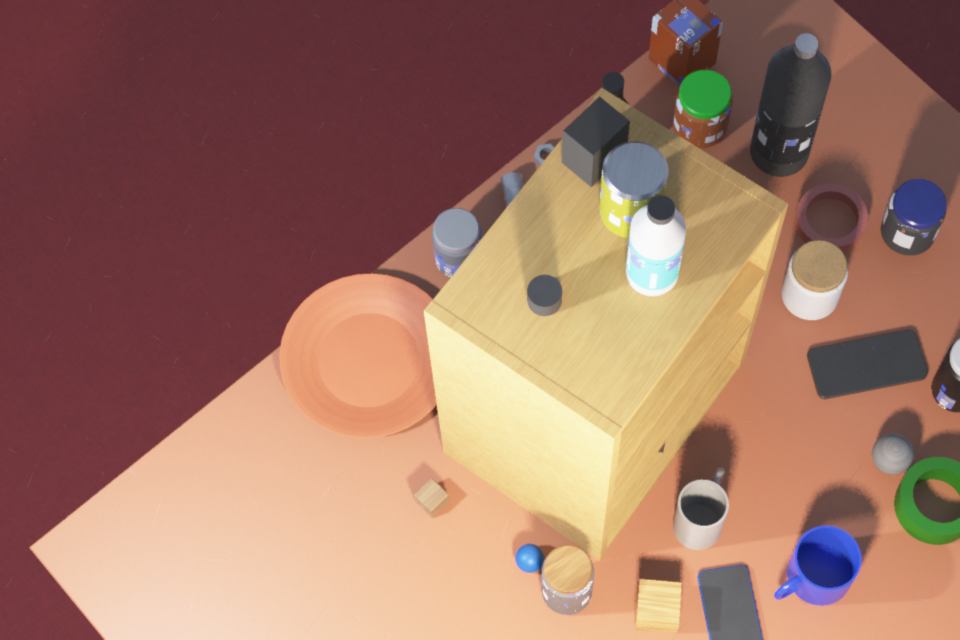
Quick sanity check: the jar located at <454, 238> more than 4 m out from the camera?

no

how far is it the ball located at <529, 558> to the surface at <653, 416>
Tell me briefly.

Just about 0.36 m.

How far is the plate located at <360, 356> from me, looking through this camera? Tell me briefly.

About 2.77 m.

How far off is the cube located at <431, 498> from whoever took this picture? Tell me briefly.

I'd say 2.65 m.

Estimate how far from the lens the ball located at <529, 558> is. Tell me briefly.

Somewhere near 2.61 m.

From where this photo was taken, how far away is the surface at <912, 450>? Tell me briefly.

Somewhere near 2.65 m.

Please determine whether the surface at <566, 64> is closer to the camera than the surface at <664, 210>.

no

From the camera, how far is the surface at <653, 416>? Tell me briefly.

It's roughly 2.36 m from the lens.

